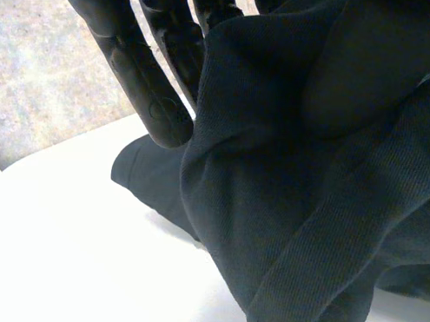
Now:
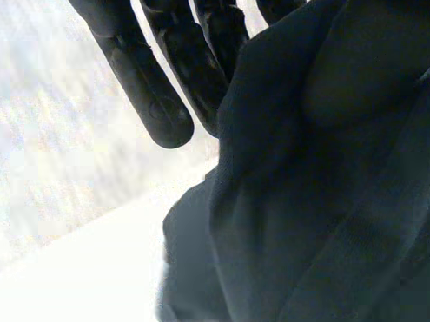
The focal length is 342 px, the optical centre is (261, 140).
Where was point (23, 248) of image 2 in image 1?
[77, 123]
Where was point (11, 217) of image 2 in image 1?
[68, 95]
